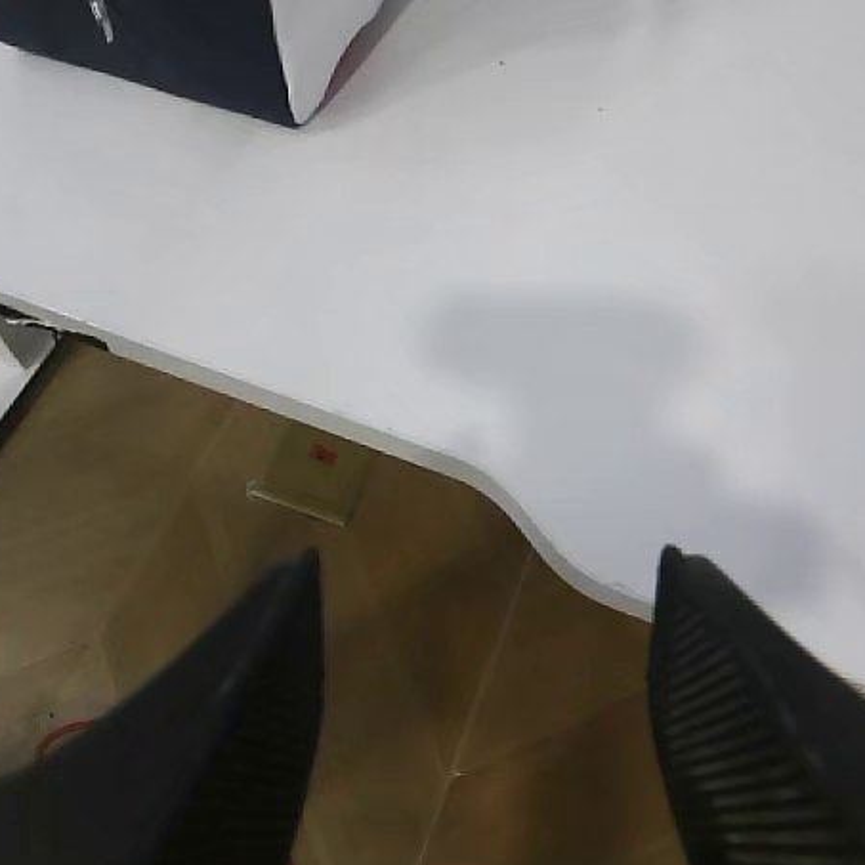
What is the projected distance from the fingertips to the bag near <258, 58> along the approach direction?
a: 11.2 in
b: 58.8 in
c: 19.5 in
d: 33.9 in

a: 11.2 in

Left/right offset of the bag near <258, 58> with respect to the end effector?
a: left: 3.2 in
b: right: 3.2 in

a: left: 3.2 in

